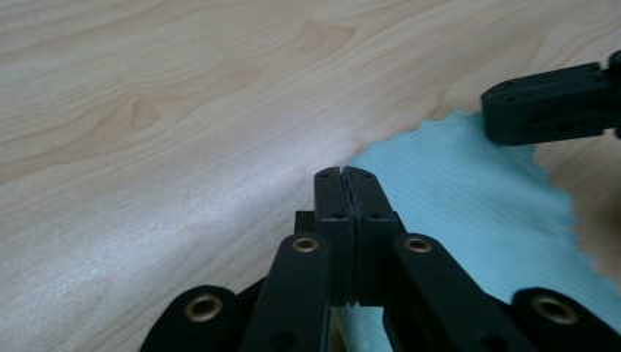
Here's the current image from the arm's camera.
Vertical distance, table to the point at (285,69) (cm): 0.0
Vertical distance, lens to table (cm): 12.5
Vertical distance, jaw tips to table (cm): 2.3
